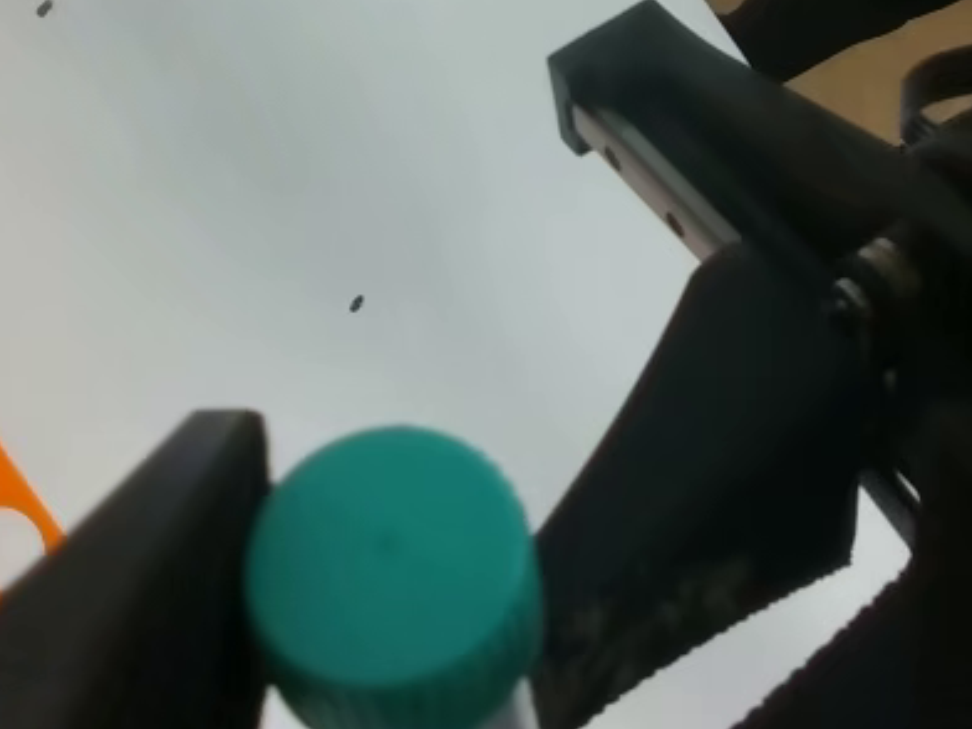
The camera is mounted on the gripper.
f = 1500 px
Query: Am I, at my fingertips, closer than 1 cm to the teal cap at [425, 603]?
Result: Nope.
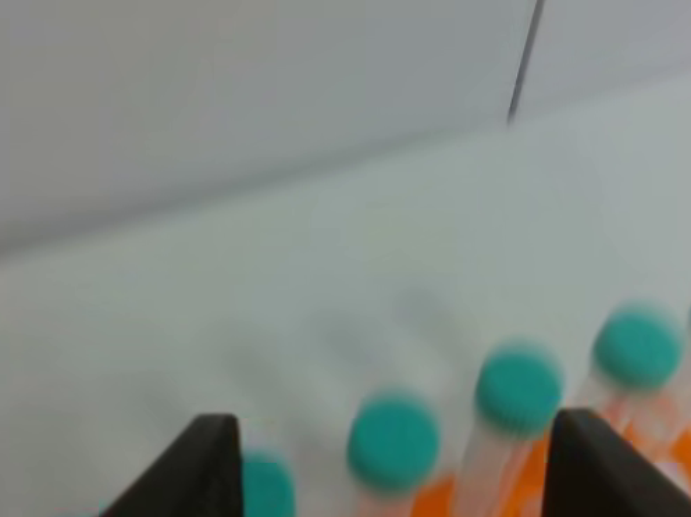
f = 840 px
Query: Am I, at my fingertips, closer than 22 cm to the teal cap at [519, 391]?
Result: Yep.
